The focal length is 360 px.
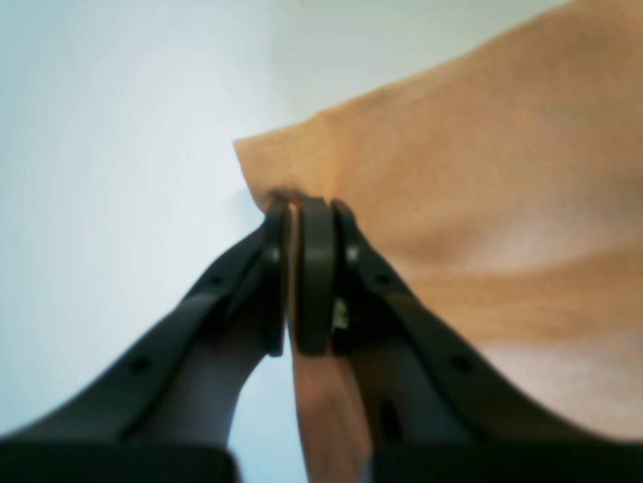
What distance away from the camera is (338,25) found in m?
0.127

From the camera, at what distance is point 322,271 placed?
0.088 meters

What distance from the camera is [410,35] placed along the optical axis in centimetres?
11.8

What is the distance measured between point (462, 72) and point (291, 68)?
6.1 centimetres

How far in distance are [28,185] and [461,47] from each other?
240 mm

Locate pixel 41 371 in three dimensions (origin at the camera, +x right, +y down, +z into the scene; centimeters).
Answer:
(-18.1, 8.4, 22.3)

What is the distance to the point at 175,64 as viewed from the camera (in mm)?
157

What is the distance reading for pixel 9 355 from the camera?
0.238 meters

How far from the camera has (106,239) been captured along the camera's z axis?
0.603 ft

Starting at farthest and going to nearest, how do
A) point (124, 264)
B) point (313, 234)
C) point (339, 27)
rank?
1. point (124, 264)
2. point (339, 27)
3. point (313, 234)

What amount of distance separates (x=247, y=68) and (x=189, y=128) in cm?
3.7

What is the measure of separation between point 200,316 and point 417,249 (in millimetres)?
72

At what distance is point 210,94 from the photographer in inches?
5.95

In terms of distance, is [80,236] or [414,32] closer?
[414,32]

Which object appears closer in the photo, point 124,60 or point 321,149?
point 321,149

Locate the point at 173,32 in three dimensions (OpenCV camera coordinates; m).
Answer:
(-0.065, -0.091, 0.156)

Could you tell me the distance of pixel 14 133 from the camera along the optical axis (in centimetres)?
21.1

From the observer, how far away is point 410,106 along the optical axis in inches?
4.46

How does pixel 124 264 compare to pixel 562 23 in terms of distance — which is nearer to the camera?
pixel 562 23

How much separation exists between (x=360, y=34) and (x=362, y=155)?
0.043 metres

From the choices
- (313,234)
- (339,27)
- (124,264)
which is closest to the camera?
(313,234)

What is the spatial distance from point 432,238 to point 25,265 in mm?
243

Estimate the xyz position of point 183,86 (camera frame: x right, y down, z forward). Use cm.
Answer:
(-6.0, -6.7, 15.6)
